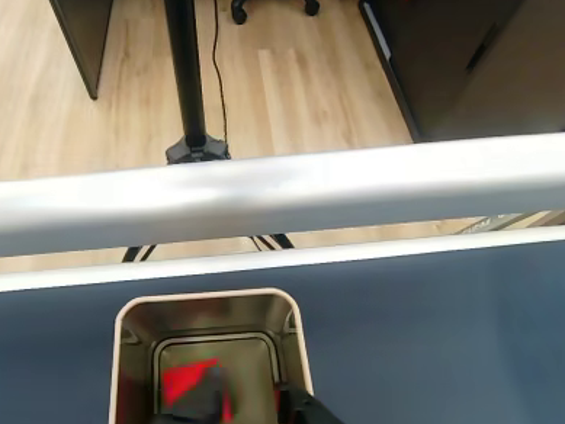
depth of the spot at pixel column 99, row 386: 19.0 centimetres.
the spot at pixel column 103, row 381 depth estimate: 19.2 centimetres.
the spot at pixel column 106, row 343 z distance from camera: 20.1 centimetres.
camera range to the spot at pixel column 403, row 254: 26.1 centimetres.
the spot at pixel column 315, row 317 distance from viewpoint: 23.2 centimetres.
the spot at pixel column 403, row 254 / the spot at pixel column 99, row 386 distance: 21.5 centimetres.
